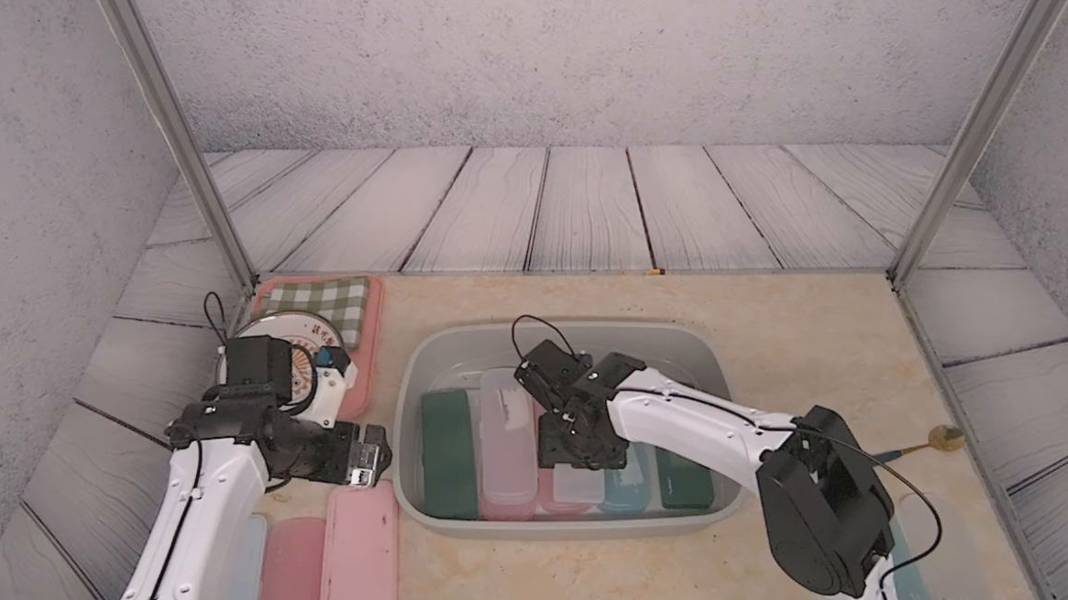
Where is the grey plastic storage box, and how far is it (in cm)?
(457, 450), 96.5 cm
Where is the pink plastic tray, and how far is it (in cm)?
(364, 359), 111.0 cm
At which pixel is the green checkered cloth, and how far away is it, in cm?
(339, 300), 118.5 cm
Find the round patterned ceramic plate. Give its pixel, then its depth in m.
(304, 332), 1.121 m
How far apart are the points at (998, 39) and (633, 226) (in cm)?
56.9
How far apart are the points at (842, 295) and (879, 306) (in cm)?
6.1
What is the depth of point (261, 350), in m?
0.656
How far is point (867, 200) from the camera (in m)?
1.162
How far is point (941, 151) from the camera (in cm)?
108.2
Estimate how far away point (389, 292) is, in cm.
122.0
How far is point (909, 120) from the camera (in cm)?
104.2
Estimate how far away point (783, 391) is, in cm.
106.5
